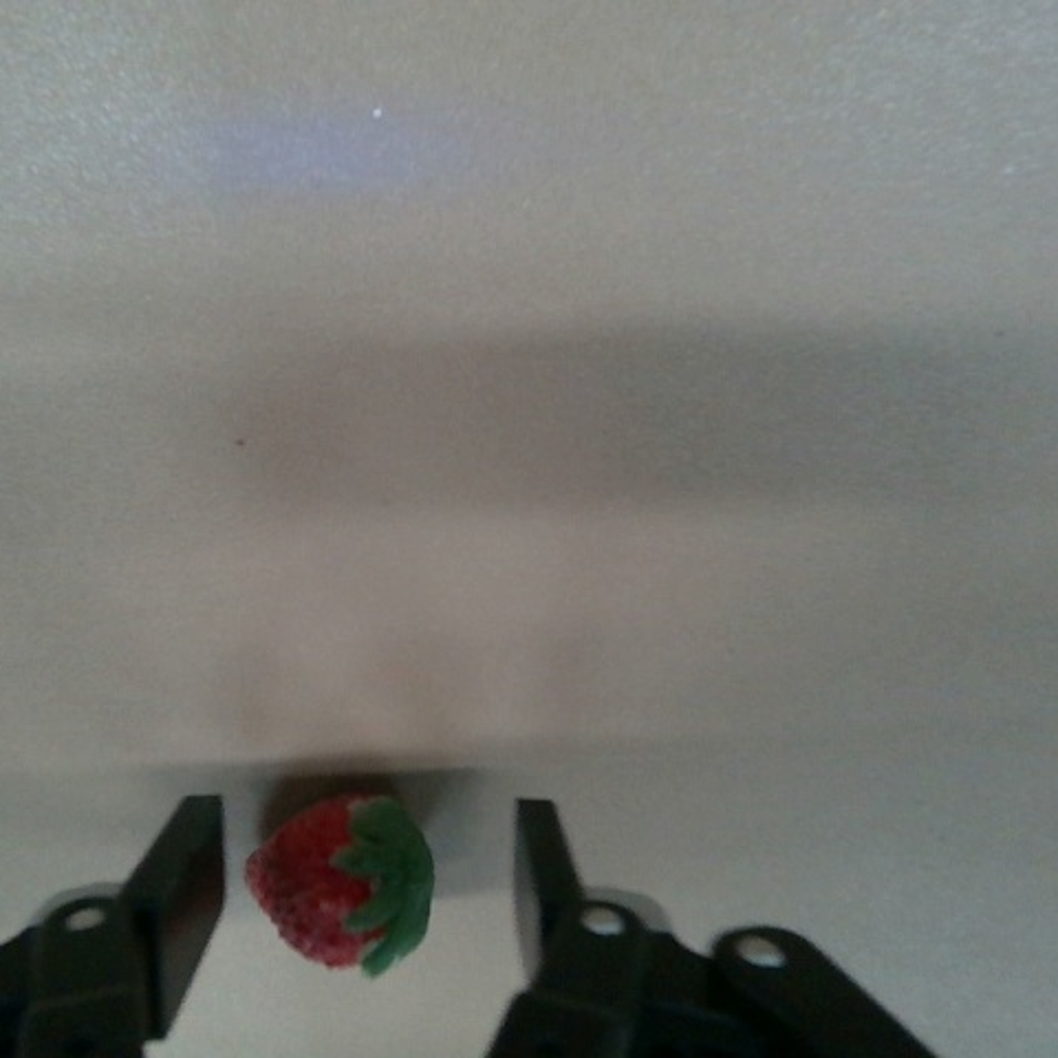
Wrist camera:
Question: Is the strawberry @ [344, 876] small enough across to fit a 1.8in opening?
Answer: yes

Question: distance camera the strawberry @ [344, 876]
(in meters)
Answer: It's 0.150m away.

